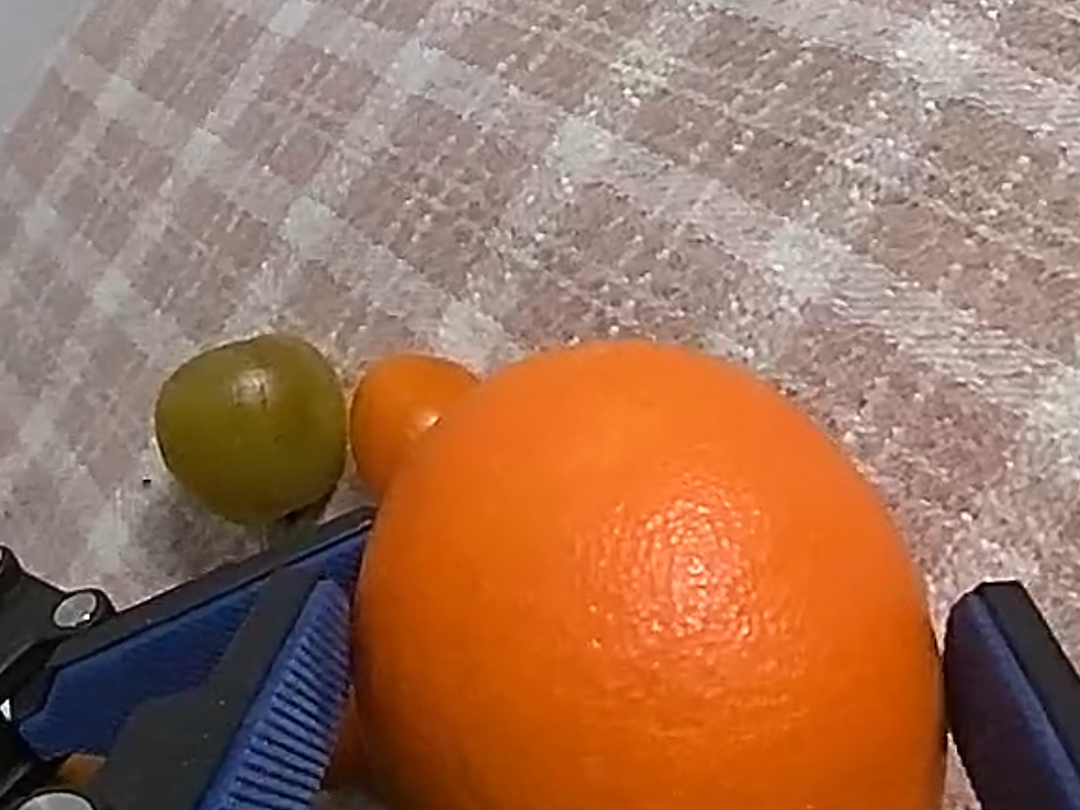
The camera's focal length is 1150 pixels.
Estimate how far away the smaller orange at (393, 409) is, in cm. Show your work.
Actual size ≈ 2.2 cm
Opposite edges: (352, 460), (437, 356)
Apparent size = √((437 - 352)² + (460 - 356)²) = 134 px
Depth = focal length · actual size / apparent size = 1150 · 2.2 / 134 = 18.9 cm
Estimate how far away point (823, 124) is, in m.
0.180
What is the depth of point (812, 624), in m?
0.101
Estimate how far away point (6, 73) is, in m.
0.327
